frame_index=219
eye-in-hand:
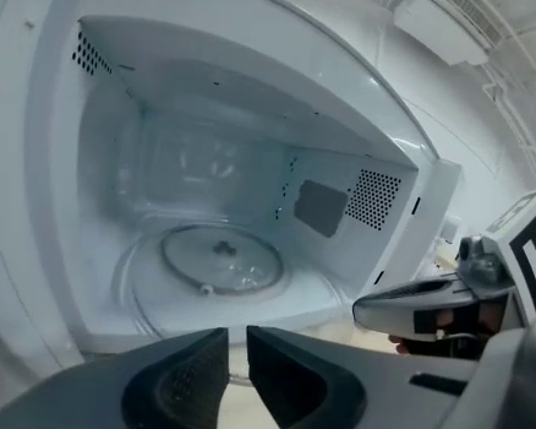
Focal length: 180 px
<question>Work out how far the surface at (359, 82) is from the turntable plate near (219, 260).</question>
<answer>22.2 centimeters.</answer>
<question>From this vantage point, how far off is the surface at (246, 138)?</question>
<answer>32.9 centimeters.</answer>
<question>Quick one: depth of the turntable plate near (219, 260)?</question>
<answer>22.3 centimeters.</answer>
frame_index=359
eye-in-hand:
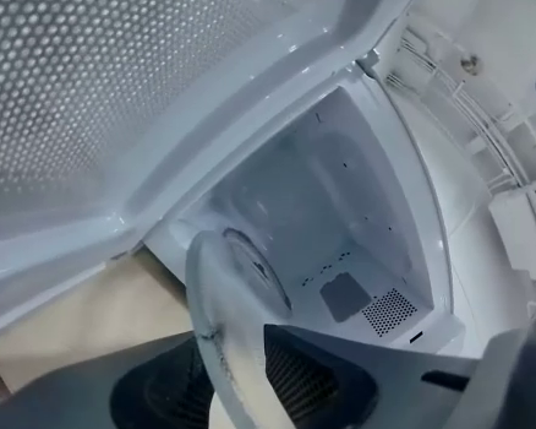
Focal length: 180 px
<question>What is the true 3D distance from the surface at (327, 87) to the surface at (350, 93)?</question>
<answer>1.9 centimeters.</answer>
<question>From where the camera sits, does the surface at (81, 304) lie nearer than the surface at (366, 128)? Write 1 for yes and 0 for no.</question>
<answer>1</answer>
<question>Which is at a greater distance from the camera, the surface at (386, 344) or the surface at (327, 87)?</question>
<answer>The surface at (386, 344).</answer>
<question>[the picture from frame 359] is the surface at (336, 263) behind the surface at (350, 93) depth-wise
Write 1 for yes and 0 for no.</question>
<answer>1</answer>
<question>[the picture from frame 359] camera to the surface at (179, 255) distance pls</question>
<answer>13.8 centimeters.</answer>
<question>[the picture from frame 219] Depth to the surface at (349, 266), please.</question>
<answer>23.7 centimeters.</answer>
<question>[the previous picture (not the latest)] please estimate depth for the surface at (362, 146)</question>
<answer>21.0 centimeters.</answer>
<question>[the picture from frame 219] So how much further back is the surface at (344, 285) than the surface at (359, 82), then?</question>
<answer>13.2 centimeters.</answer>
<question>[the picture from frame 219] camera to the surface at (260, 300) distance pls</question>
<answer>17.5 centimeters.</answer>
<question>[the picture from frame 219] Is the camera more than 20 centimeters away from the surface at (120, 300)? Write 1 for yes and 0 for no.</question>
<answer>0</answer>
